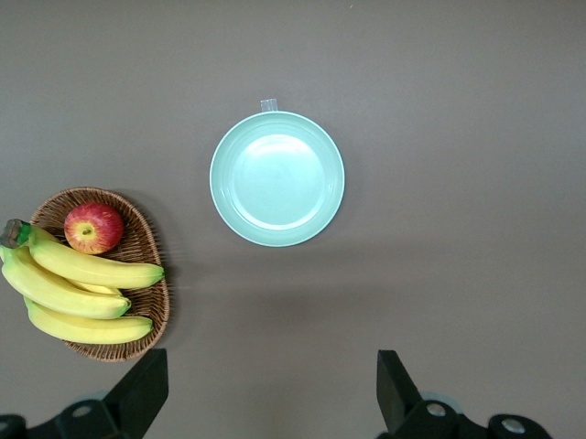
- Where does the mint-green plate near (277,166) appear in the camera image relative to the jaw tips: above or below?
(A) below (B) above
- B
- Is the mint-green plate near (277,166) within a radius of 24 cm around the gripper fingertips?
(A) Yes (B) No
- B
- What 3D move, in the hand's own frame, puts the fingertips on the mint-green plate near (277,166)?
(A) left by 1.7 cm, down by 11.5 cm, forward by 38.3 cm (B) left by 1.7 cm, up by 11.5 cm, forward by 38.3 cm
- B
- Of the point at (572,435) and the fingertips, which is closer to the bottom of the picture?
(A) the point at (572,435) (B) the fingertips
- A
